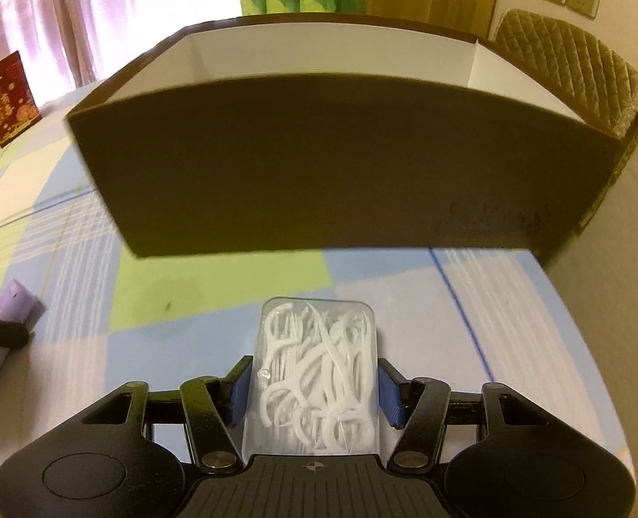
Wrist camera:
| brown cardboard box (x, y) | [324, 158] |
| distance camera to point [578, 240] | 57.6 cm |
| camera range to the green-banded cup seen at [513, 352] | not in this picture |
